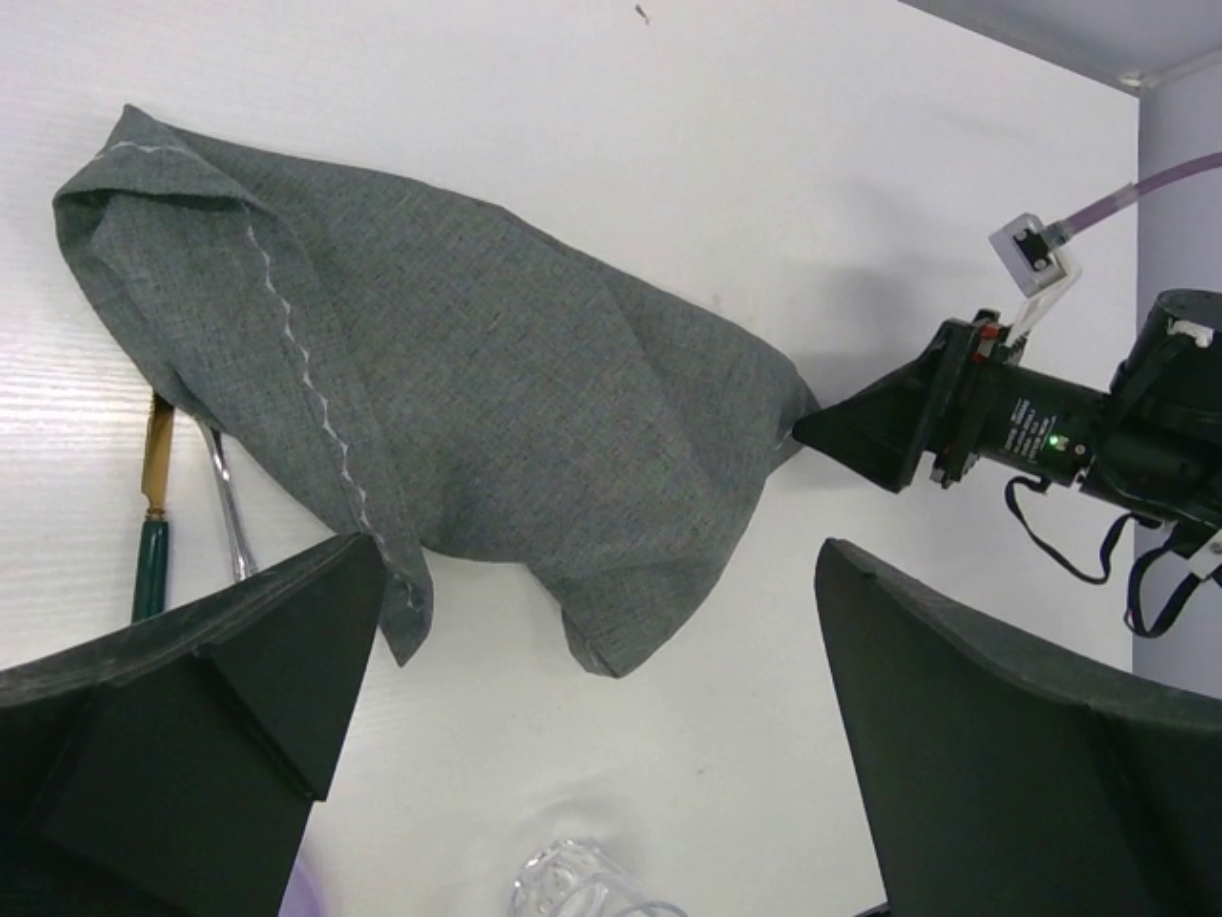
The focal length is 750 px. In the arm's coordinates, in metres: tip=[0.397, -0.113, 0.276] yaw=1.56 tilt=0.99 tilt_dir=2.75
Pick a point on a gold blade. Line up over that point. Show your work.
Gold blade: pixel (159, 434)
Where the gripper would land: (361, 497)
Offset right in the picture ≈ -0.084 m
Offset up in the picture ≈ 0.028 m
Picture right, in the arm's axes = (cos(yaw), sin(yaw)) = (cos(1.56), sin(1.56)) = (0.011, 1.000)
Picture up, in the arm's axes = (-sin(yaw), cos(yaw)) = (-1.000, 0.011)
Move = offset right × picture right + offset up × picture up = -0.084 × (0.011, 1.000) + 0.028 × (-1.000, 0.011) = (-0.029, -0.084) m
New position = tip + move = (0.397, -0.113) + (-0.029, -0.084) = (0.368, -0.197) m
Distance to move = √((-0.029)² + (-0.084)²) = 0.089 m
Lined up before moving (within 0.02 m)? 0.089 ≥ 0.02, so no
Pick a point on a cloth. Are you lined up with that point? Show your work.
Cloth: pixel (461, 386)
Where the gripper would land: (361, 497)
Offset right in the picture ≈ 0.050 m
Offset up in the picture ≈ 0.056 m
Picture right, in the arm's axes = (cos(yaw), sin(yaw)) = (cos(1.56), sin(1.56)) = (0.011, 1.000)
Picture up, in the arm's axes = (-sin(yaw), cos(yaw)) = (-1.000, 0.011)
Move = offset right × picture right + offset up × picture up = 0.050 × (0.011, 1.000) + 0.056 × (-1.000, 0.011) = (-0.055, 0.051) m
New position = tip + move = (0.397, -0.113) + (-0.055, 0.051) = (0.342, -0.062) m
Distance to move = √((-0.055)² + 0.051²) = 0.075 m
Lined up (within 0.02 m)? 0.075 ≥ 0.02, so no
